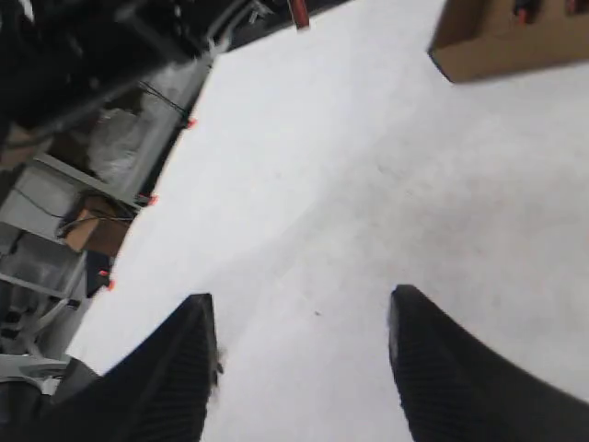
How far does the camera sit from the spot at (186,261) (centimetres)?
61.5 centimetres
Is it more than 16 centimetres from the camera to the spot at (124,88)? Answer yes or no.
yes
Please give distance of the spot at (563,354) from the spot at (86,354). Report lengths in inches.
25.1 inches
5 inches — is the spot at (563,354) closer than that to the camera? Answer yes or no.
no
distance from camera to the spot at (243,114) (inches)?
28.1 inches
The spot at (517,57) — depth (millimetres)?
383 millimetres
